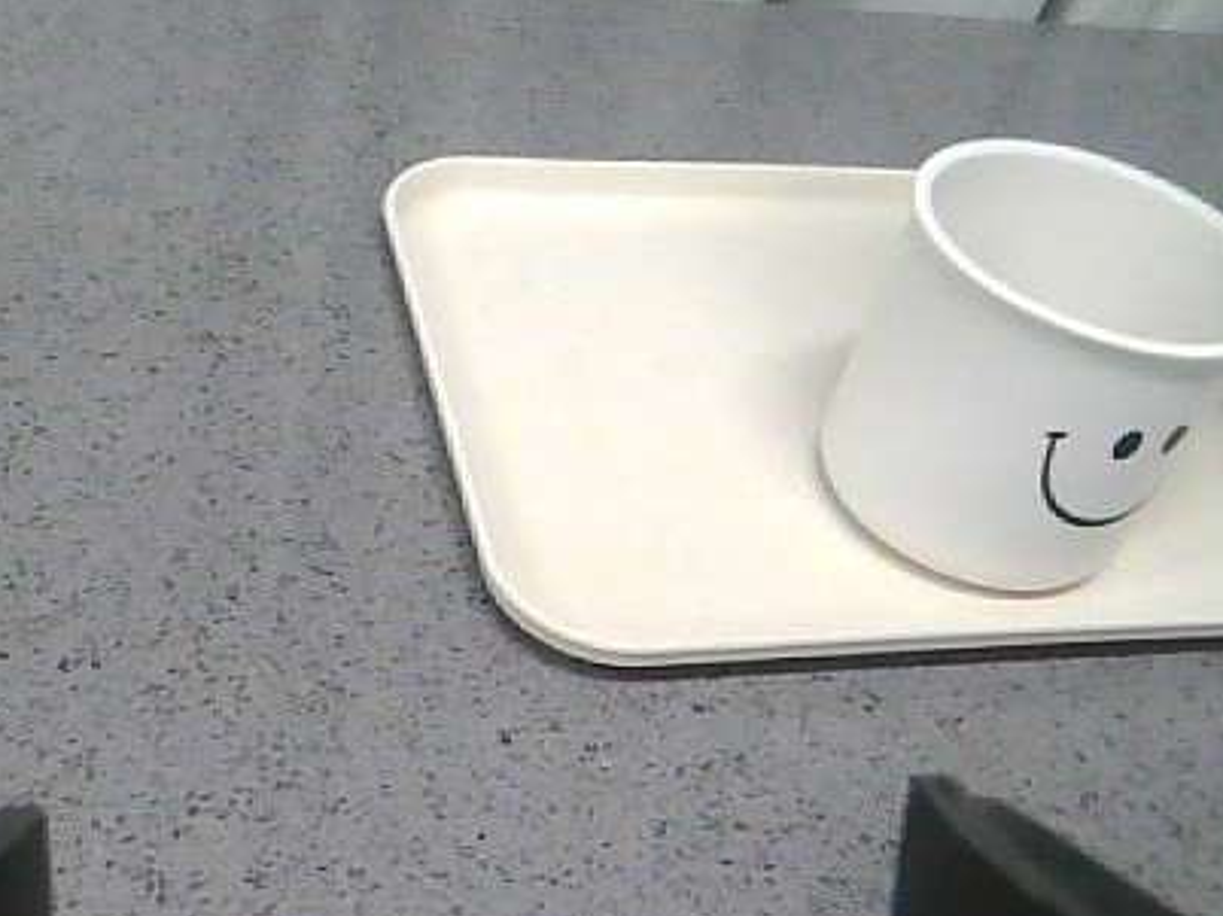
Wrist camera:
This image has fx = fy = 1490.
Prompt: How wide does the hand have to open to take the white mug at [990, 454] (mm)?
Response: Something like 78 mm.

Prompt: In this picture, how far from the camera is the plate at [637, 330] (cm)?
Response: That's 46.3 cm.

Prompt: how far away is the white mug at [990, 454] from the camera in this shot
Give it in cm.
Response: 36.3 cm.

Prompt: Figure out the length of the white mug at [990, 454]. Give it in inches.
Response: I'd guess 4.5 in.

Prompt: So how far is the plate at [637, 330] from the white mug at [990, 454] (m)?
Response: 0.133 m or so.

